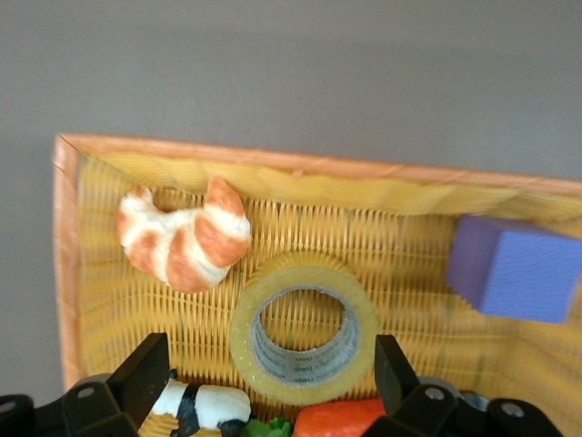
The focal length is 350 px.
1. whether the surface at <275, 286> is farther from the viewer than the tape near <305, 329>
no
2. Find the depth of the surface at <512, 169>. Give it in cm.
29.0
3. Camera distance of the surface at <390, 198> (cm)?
26.2
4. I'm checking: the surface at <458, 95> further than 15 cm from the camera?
yes
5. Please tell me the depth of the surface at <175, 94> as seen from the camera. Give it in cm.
28.3
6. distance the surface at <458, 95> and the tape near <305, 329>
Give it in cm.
23.4
